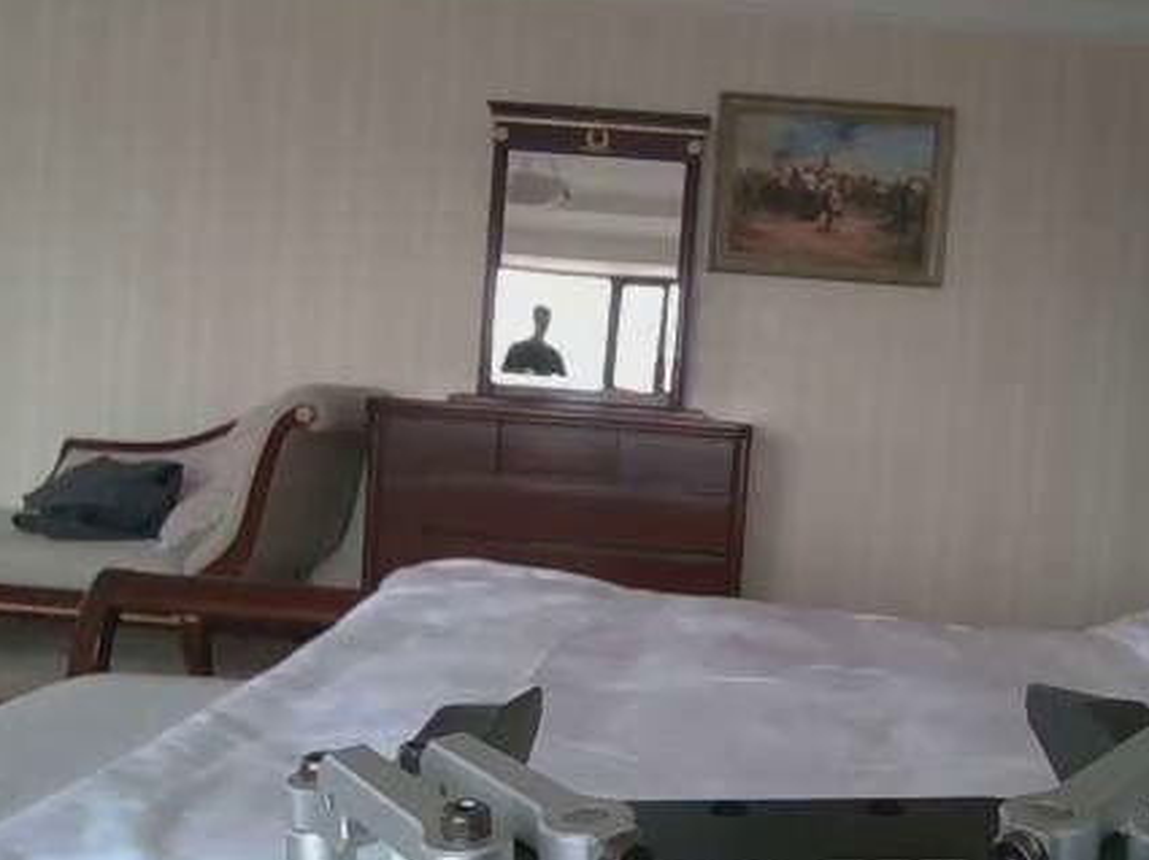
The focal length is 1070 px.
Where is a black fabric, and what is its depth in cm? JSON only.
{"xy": [95, 501], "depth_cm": 314.8}
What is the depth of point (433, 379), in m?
3.70
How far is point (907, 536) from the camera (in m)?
3.74
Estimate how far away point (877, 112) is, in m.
3.65
